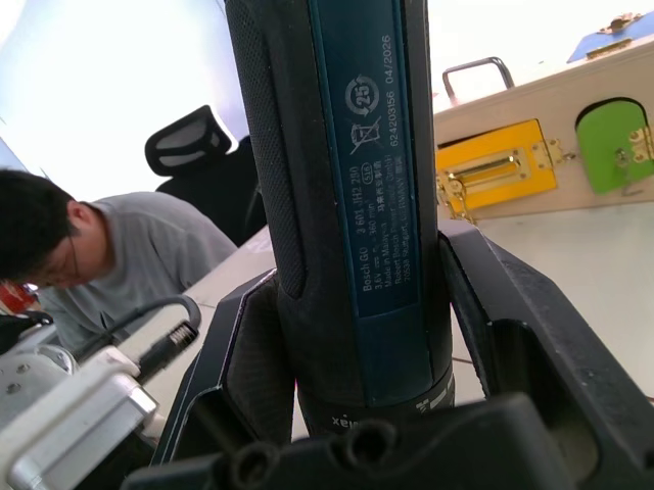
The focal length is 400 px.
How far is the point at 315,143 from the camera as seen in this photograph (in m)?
0.061

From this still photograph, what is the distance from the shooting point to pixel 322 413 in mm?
82

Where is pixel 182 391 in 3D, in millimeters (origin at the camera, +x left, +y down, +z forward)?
(23, 23, 61)

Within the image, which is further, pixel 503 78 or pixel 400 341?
pixel 503 78

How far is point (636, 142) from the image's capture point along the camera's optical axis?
12.21 inches

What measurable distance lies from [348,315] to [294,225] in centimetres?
1.9

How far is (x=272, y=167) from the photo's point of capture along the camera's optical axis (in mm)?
64

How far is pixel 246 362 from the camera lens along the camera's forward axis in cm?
6.6

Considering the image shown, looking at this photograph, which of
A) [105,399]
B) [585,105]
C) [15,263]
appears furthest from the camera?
[15,263]

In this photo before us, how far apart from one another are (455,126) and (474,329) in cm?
37.0

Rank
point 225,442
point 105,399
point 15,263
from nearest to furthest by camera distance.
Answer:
point 225,442
point 105,399
point 15,263

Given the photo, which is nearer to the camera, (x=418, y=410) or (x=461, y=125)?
(x=418, y=410)

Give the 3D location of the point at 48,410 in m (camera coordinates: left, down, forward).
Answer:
(0.084, 0.050, 0.116)

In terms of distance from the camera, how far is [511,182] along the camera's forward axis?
0.378 m

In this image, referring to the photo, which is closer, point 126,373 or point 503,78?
point 126,373

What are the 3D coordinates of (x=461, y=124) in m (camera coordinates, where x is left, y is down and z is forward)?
(-0.128, -0.117, 0.388)

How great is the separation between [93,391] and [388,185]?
4.46 inches

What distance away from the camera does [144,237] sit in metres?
0.850

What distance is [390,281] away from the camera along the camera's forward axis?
70mm

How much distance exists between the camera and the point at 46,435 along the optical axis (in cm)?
11.2

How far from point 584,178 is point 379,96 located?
362mm

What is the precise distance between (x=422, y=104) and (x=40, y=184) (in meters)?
0.945

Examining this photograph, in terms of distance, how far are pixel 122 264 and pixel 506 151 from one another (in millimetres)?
807
